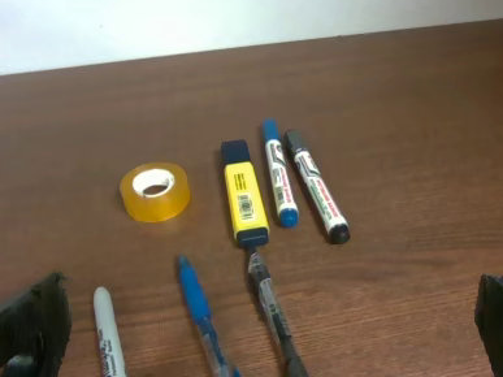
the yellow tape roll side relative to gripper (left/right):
Left
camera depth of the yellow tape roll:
35.2 cm
